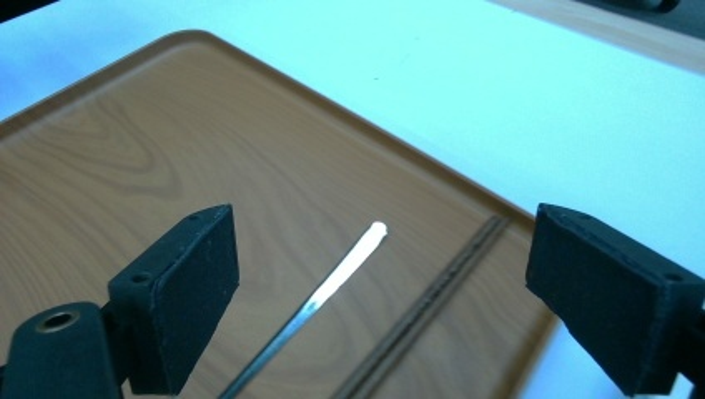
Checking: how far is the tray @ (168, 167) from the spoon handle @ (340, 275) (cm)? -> about 14.8 cm
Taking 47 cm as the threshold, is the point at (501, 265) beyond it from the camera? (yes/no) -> no
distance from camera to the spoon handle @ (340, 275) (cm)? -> about 20.4 cm
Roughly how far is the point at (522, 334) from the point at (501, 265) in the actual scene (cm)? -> about 3.8 cm
